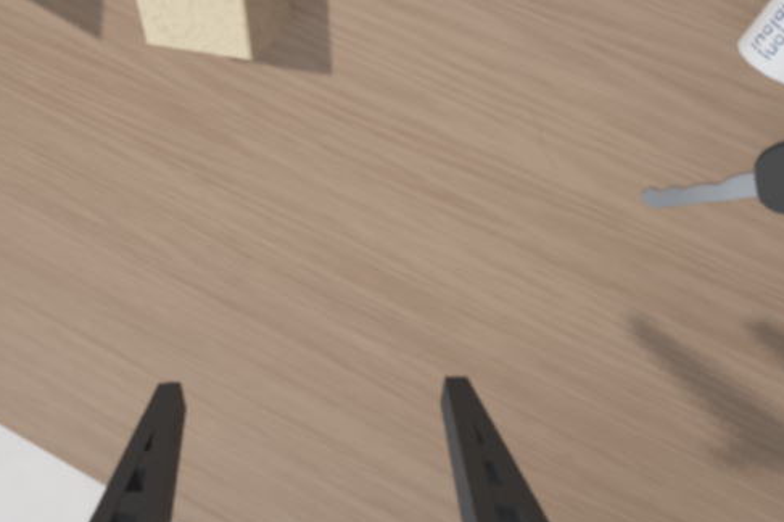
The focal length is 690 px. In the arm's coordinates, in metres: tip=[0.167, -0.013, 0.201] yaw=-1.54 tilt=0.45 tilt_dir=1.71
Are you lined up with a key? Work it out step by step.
Key: pixel (768, 181)
Going straight down, the gripper lands at: (499, 48)
Error right in the picture: about 0.082 m
Error up in the picture: about -0.024 m
Picture right, in the arm's axes = (cos(yaw), sin(yaw)) = (cos(-1.54), sin(-1.54)) = (0.031, -1.000)
Picture up, in the arm's axes = (-sin(yaw), cos(yaw)) = (1.000, 0.031)
Move = error right * picture right + error up * picture up = 0.082 * (0.031, -1.000) + (-0.024) * (1.000, 0.031) = (-0.021, -0.083) m
Goal = tip + move = (0.167, -0.013) + (-0.021, -0.083) = (0.146, -0.096) m
Length of the move = sqrt((-0.021)^2 + (-0.083)^2) = 0.086 m
Lined up (within 0.02 m)? 0.086 >= 0.02, so no
